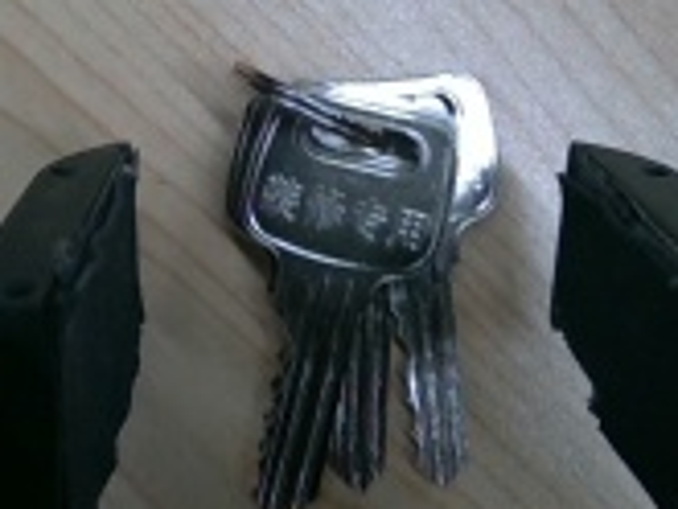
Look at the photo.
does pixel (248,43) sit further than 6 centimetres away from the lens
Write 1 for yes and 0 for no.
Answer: 1
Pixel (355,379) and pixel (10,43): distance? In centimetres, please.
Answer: Just about 6.2 centimetres.
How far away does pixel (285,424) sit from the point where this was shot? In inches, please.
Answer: About 4.6 inches from the camera.
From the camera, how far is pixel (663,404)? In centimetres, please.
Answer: Looks like 8.0 centimetres.
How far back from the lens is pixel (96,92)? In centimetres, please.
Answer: Its depth is about 11.3 centimetres.
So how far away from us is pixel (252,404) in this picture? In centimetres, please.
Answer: It's 11.8 centimetres away.
